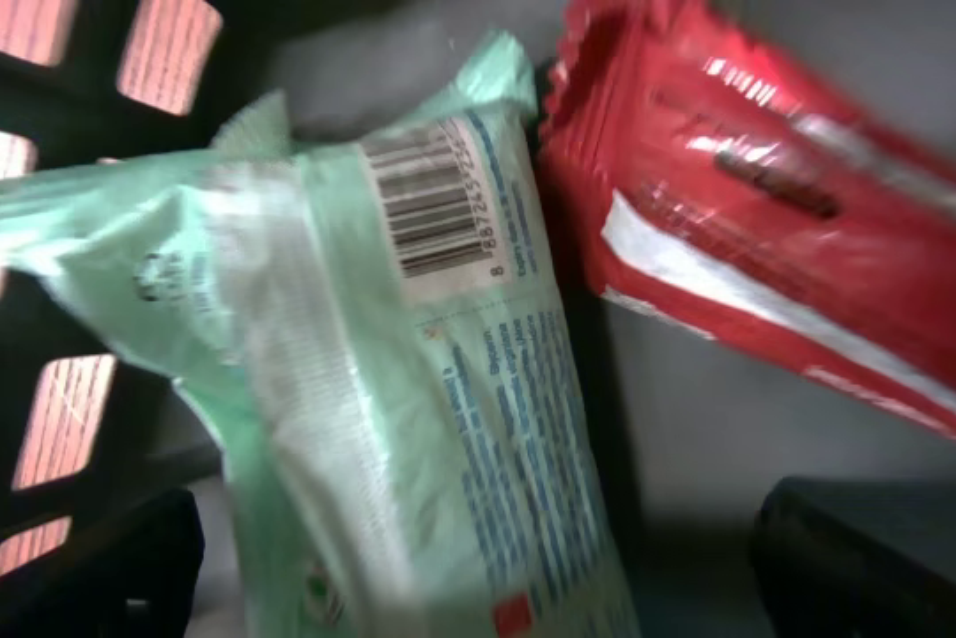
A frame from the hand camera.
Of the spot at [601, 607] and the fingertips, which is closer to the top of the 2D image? The fingertips are closer to the top edge than the spot at [601, 607].
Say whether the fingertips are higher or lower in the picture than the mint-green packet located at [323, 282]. In the picture, the fingertips appear lower than the mint-green packet located at [323, 282].
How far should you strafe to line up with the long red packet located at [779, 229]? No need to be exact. It comes to 4 cm right.
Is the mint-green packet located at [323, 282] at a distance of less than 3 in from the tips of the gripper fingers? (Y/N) Y.
